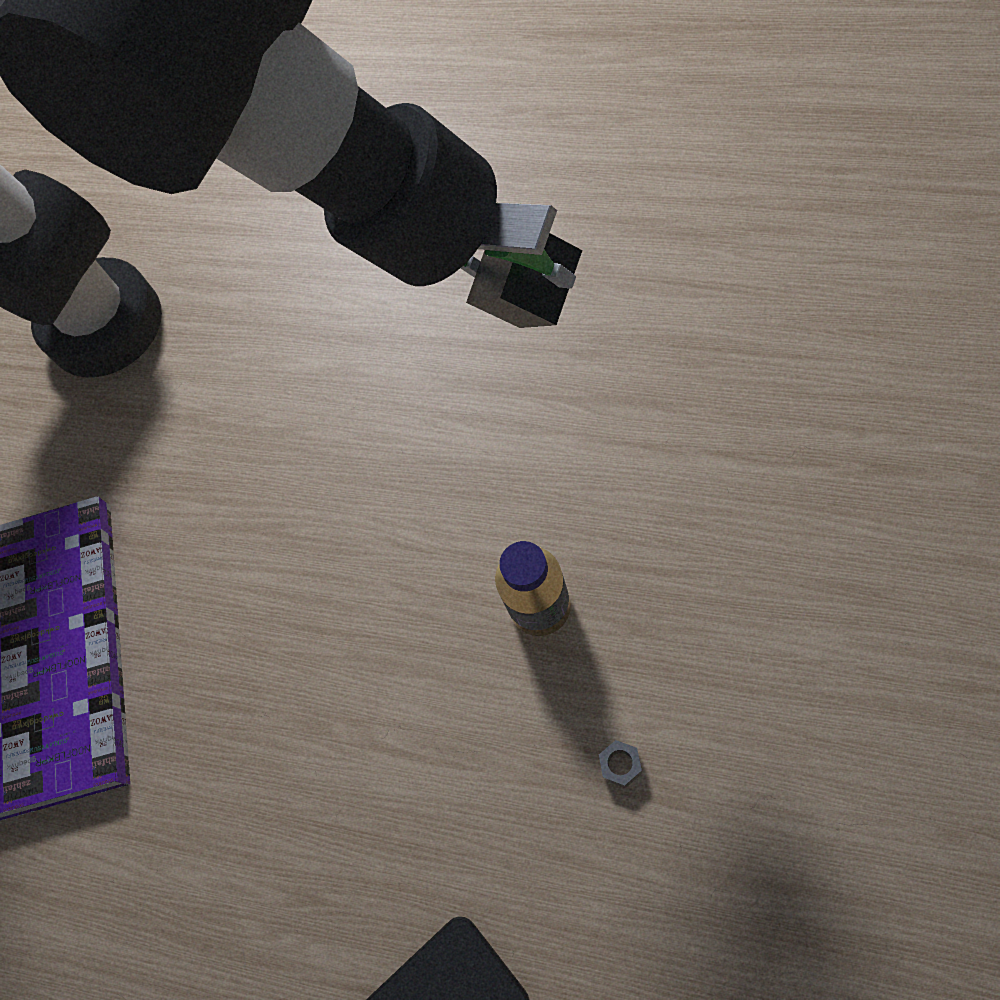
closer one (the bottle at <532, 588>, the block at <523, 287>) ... the block
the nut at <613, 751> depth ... 66.0 cm
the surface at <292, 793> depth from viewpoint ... 69.7 cm
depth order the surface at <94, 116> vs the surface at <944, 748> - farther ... the surface at <944, 748>
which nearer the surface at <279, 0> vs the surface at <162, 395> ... the surface at <279, 0>
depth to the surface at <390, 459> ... 79.1 cm
